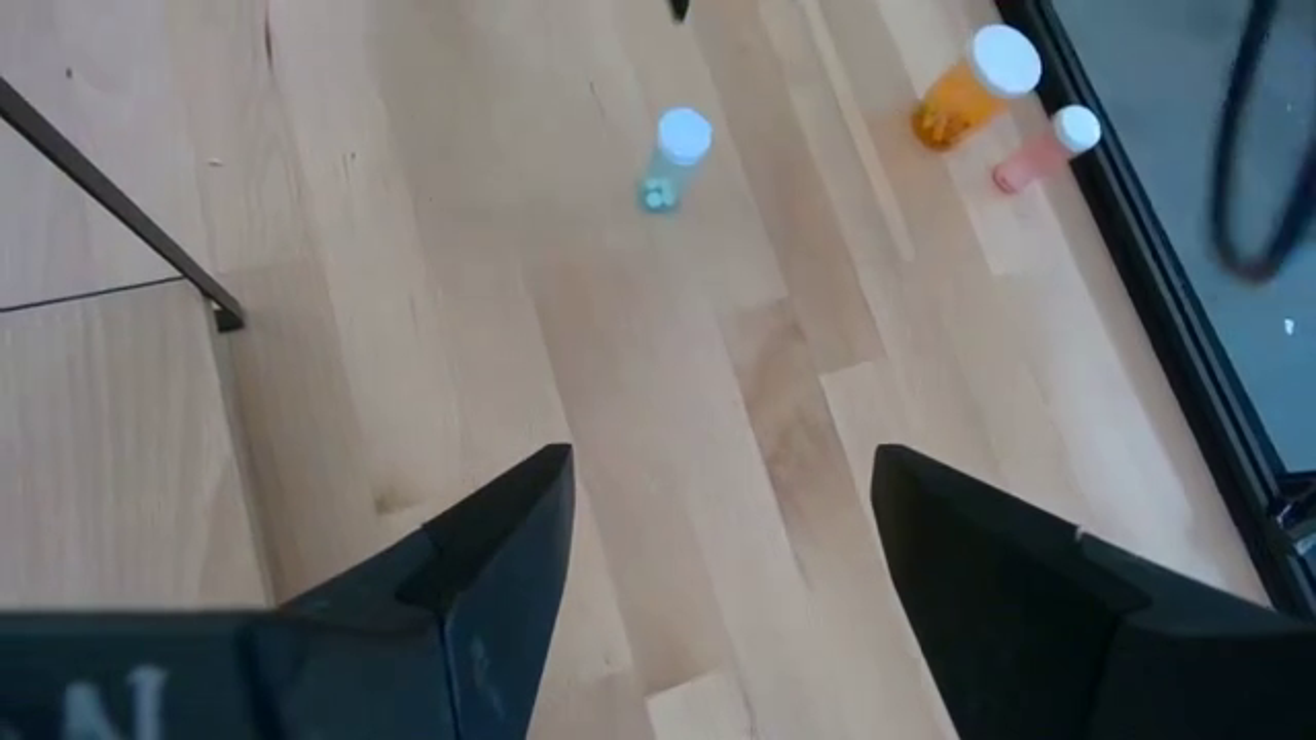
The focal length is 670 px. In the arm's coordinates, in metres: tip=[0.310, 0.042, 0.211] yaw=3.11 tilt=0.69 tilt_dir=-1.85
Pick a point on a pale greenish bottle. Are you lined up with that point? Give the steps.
Pale greenish bottle: at (675, 153)
Going straight down, the gripper lands at: (586, 544)
Error right in the image ≈ 0.028 m
Error up in the image ≈ 0.177 m
Image right, in the arm's axes = (cos(yaw), sin(yaw)) = (cos(3.11), sin(3.11)) = (-1.000, 0.032)
Image up, in the arm's axes = (-sin(yaw), cos(yaw)) = (-0.032, -1.000)
Move = error right × image right + error up × image up = 0.028 × (-1.000, 0.032) + 0.177 × (-0.032, -1.000) = (-0.034, -0.176) m
Target = tip + move = (0.310, 0.042) + (-0.034, -0.176) = (0.276, -0.134) m
Length of the move = √((-0.034)² + (-0.176)²) = 0.179 m
Lined up (within 0.02 m)? 0.179 ≥ 0.02, so no
